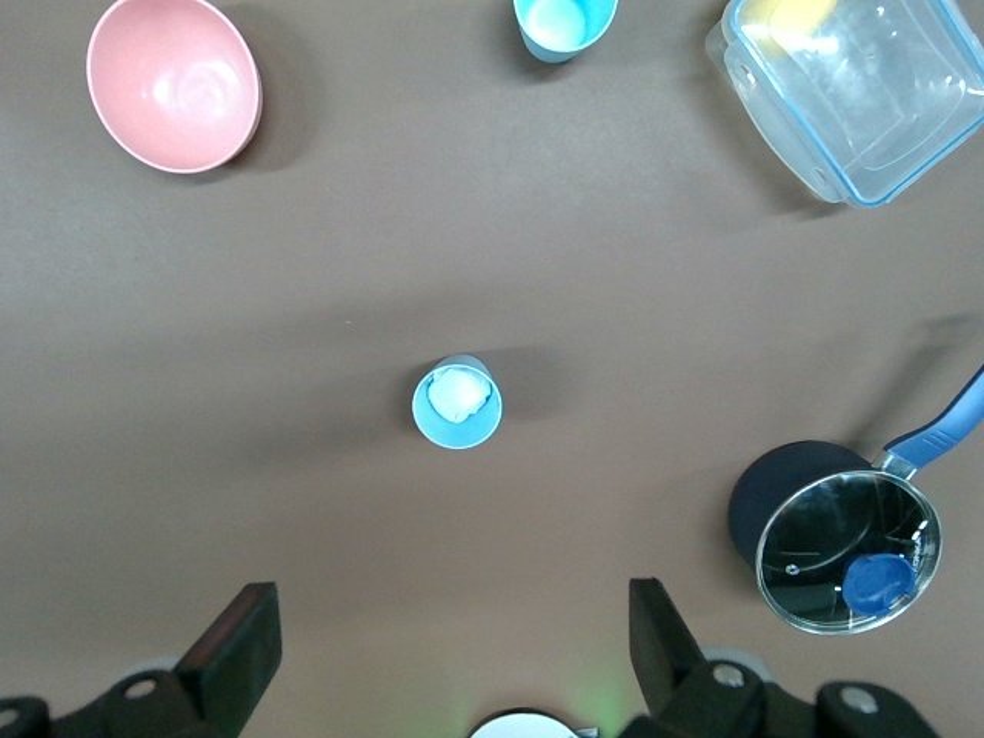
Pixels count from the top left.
Query: how far forward along the approach axis is the blue cup located at x=463, y=434 relative to the finger tips
A. 21.2 centimetres B. 67.3 centimetres C. 37.8 centimetres D. 120.1 centimetres
Result: C.
